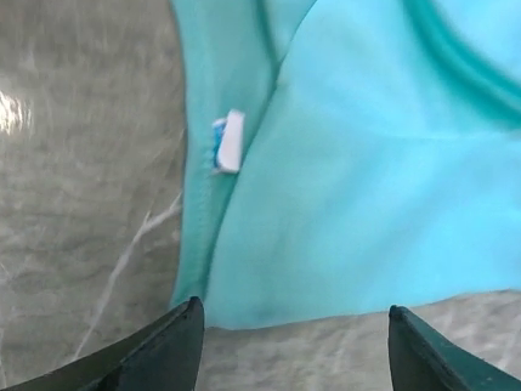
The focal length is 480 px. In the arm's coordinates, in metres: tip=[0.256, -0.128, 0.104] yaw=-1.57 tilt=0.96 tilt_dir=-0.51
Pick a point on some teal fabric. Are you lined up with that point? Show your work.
Teal fabric: at (476, 126)
Going straight down, the gripper lands at: (205, 285)
Error right in the image: about 0.170 m
Error up in the image: about 0.086 m
Image right, in the arm's axes = (cos(yaw), sin(yaw)) = (cos(-1.57), sin(-1.57)) = (0.001, -1.000)
Image up, in the arm's axes = (-sin(yaw), cos(yaw)) = (1.000, 0.001)
Move = error right * image right + error up * image up = 0.170 * (0.001, -1.000) + 0.086 * (1.000, 0.001) = (0.086, -0.170) m
Goal = tip + move = (0.256, -0.128) + (0.086, -0.170) = (0.342, -0.298) m
Length of the move = sqrt(0.086^2 + (-0.170)^2) = 0.191 m
Lined up (within 0.02 m)? 0.191 >= 0.02, so no
